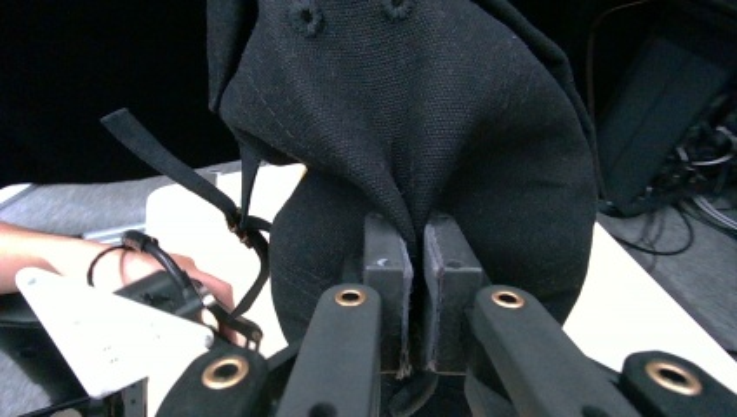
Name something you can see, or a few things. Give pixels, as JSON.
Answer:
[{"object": "strap", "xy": [192, 183]}]

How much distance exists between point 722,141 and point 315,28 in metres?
1.845

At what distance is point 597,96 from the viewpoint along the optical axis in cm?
137.2

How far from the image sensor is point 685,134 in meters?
1.142

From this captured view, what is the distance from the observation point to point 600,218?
1467 mm

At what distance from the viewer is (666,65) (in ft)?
3.744

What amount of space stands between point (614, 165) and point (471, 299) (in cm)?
157.6

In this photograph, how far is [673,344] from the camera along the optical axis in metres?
0.417

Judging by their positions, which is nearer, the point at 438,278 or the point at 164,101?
the point at 438,278

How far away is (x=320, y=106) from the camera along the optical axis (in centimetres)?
8.4

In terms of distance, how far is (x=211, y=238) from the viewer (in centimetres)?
49.7

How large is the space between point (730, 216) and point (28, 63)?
2375mm

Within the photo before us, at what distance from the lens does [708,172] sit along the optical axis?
144.2 cm

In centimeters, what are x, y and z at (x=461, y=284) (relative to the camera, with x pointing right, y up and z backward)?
(1.9, -1.5, -7.5)

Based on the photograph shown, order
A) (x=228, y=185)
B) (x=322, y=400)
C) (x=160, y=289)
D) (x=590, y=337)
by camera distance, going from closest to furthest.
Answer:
1. (x=322, y=400)
2. (x=160, y=289)
3. (x=590, y=337)
4. (x=228, y=185)

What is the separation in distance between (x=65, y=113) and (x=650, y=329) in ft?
4.461

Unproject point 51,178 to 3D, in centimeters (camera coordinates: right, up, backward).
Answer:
(-98.3, 9.4, -116.3)

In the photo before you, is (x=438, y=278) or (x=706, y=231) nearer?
(x=438, y=278)
